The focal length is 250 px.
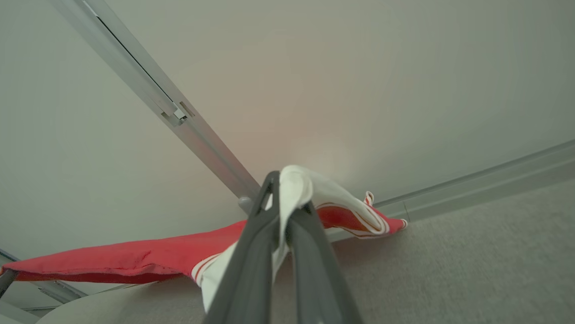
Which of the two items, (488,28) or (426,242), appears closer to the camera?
(426,242)

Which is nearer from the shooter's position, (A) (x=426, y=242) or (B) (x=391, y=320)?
(B) (x=391, y=320)

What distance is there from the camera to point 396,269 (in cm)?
20.6

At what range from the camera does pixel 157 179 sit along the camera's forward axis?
1.889 ft

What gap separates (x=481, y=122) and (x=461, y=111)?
49 millimetres

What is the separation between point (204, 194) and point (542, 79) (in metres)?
0.683

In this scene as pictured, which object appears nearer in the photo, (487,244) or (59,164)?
(487,244)

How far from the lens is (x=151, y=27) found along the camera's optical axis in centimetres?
37.4

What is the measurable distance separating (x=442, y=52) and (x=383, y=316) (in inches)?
15.19

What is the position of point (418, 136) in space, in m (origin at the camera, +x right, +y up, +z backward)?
(0.245, 0.047, -0.477)

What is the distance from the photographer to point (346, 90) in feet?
1.402

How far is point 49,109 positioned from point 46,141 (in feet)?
0.317

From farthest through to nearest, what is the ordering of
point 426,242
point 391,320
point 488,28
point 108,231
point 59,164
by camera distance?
point 108,231 > point 59,164 > point 488,28 > point 426,242 > point 391,320

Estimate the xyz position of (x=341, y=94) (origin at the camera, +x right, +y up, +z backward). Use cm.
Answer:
(9.3, 11.6, -43.2)

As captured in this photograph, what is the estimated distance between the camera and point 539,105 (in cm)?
43.0

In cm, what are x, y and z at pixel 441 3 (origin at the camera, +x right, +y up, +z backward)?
(21.5, 22.2, -34.6)

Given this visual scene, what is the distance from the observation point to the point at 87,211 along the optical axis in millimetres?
656

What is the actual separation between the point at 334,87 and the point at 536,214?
1.010ft

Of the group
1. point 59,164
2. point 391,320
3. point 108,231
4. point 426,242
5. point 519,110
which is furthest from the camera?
point 108,231

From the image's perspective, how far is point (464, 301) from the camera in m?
0.164

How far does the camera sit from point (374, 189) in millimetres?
561

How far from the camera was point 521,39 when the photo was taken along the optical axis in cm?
36.9

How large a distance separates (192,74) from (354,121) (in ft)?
0.990
